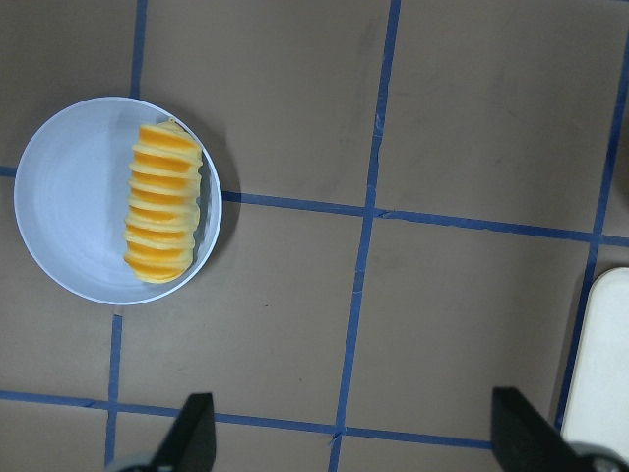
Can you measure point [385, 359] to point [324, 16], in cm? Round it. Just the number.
35
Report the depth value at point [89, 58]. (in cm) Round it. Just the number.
45
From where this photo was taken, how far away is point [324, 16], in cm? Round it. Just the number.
44
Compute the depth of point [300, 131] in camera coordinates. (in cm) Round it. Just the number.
46
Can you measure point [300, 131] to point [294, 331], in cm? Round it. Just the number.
21
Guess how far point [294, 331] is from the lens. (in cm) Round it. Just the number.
48
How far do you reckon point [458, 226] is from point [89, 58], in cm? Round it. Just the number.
40
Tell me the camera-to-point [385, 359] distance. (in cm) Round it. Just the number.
49
